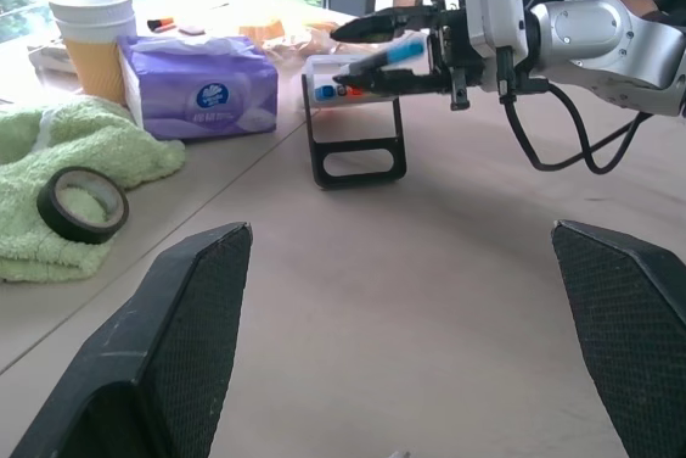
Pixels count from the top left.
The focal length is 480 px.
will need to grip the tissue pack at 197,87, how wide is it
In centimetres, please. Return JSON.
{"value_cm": 8.3}

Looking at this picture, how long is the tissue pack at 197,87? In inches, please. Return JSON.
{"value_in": 4.9}

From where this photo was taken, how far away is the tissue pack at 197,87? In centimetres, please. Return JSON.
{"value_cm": 38.0}

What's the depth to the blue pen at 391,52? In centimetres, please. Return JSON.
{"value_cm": 33.6}

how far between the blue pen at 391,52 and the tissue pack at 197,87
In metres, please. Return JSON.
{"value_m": 0.158}

